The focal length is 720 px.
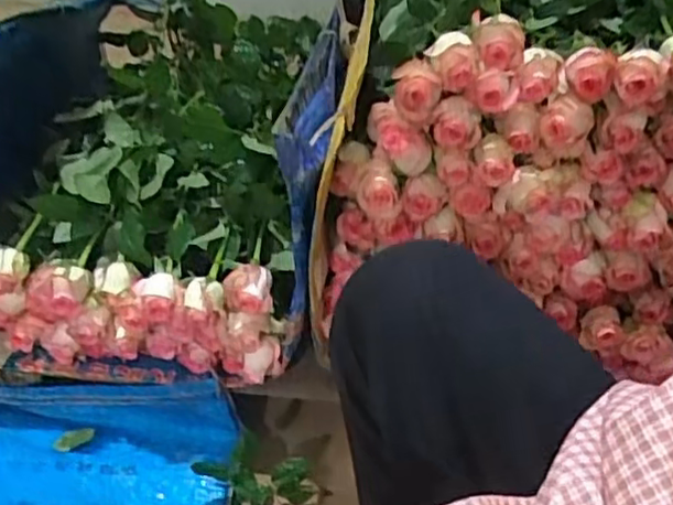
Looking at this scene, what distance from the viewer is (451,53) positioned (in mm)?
616

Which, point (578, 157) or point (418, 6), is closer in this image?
point (578, 157)

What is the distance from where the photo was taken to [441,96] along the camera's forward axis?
2.070 ft

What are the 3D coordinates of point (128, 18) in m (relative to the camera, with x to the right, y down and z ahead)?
(-0.257, -0.288, 0.922)

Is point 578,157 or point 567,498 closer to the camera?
point 567,498

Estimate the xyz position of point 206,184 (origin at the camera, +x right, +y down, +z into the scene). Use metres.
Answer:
(-0.137, -0.071, 0.774)

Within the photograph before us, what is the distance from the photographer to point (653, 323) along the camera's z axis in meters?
0.671

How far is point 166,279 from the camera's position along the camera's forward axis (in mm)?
678

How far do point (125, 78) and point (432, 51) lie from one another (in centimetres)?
41.4

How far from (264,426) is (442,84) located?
420mm

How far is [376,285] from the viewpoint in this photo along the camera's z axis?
0.410 m

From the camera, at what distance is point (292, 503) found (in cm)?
69.7

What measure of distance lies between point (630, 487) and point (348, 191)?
1.498 feet

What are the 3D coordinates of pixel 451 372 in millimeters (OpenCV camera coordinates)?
(64, 67, 402)

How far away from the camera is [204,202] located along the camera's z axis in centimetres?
78.6

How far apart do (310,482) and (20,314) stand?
342 mm

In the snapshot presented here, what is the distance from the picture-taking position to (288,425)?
79.7 cm

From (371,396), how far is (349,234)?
12.52 inches

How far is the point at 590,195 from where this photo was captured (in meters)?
0.654

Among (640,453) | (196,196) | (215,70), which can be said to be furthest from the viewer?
(215,70)

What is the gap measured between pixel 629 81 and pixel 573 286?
18.7 centimetres

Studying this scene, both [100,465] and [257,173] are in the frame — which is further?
[257,173]

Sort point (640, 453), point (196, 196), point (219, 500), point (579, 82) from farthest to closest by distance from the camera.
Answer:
point (196, 196), point (219, 500), point (579, 82), point (640, 453)
